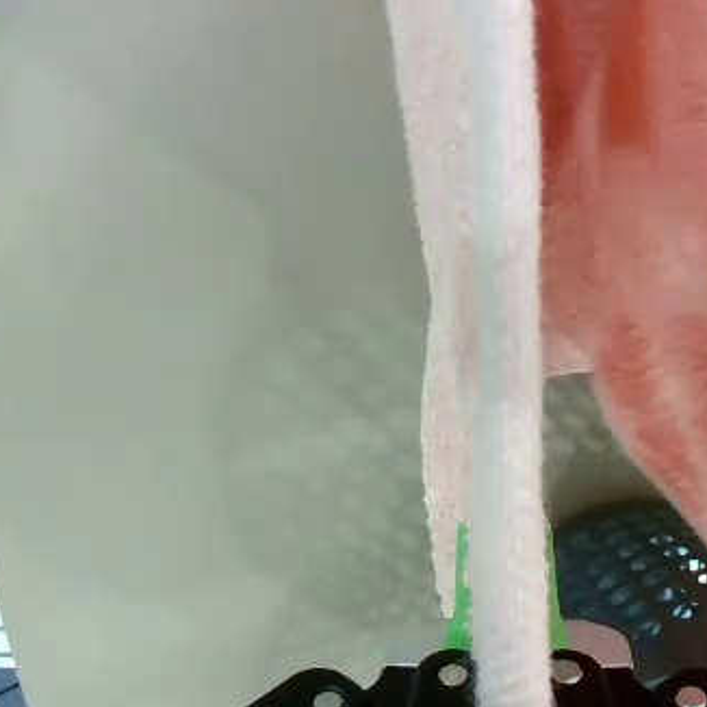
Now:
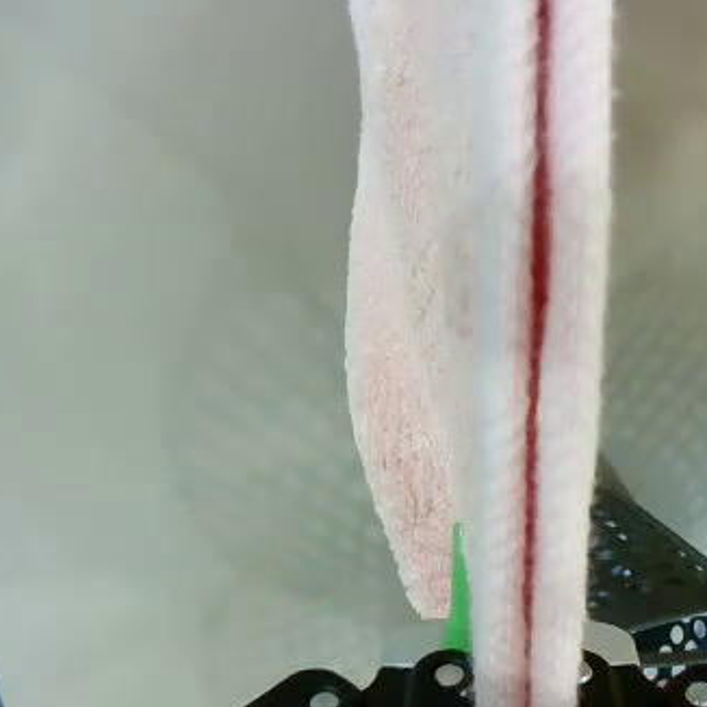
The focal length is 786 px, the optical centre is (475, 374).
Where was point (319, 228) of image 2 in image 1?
[374, 233]
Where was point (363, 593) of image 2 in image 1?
[425, 621]
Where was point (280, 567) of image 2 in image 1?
[337, 595]
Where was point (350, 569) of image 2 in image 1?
[411, 596]
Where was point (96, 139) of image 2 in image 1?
[136, 144]
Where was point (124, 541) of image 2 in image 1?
[170, 570]
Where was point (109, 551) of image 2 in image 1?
[154, 582]
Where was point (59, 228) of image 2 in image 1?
[98, 238]
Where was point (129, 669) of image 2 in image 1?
out of view
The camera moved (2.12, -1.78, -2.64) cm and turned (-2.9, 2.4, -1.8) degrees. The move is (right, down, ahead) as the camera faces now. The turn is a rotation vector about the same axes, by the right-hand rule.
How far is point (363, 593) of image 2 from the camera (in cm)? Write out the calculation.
In image 1: (425, 621)
Lens distortion: too large to triangulate
Depth by eye ≈ 56.2 cm
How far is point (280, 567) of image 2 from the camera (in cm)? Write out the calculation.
In image 1: (337, 595)
Lens distortion: too large to triangulate
Depth by eye ≈ 54.0 cm
